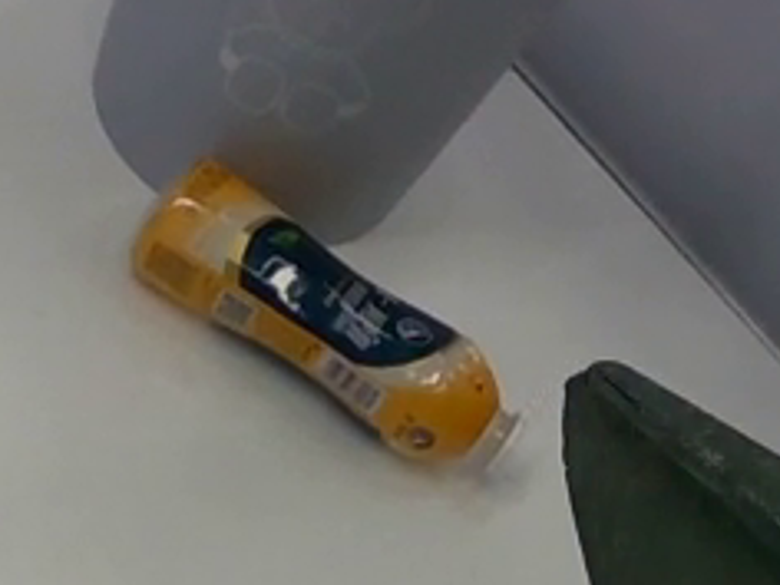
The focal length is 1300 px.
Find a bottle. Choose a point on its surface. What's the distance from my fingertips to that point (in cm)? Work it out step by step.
Where the fingertips would meet: pixel (206, 388), depth ≈ 14.9 cm
Bottle: pixel (223, 252), depth ≈ 60.3 cm
Ahead = object depth - fingertip depth = 60.3 - 14.9 = 45.4 cm
Right of the fingertips ≈ -1.0 cm
Down from the fingertips ≈ -1.3 cm
Straight-line distance = √(ahead² + right² + down²) = √(45.4² + (-1.0)² + (-1.3)²) = 45.4 cm
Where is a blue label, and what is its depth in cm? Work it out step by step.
Location: (289, 269)
Edge pixels: (249, 244), (420, 358)
Apparent size = √((420 - 249)² + (358 - 244)²) = 206 px
Physical size ≈ 9.5 cm
Distance = focal length · physical size / apparent size = 1300 · 9.5 / 206 = 60.0 cm
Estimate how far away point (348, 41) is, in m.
0.577
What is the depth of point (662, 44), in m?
0.873
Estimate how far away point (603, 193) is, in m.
0.837
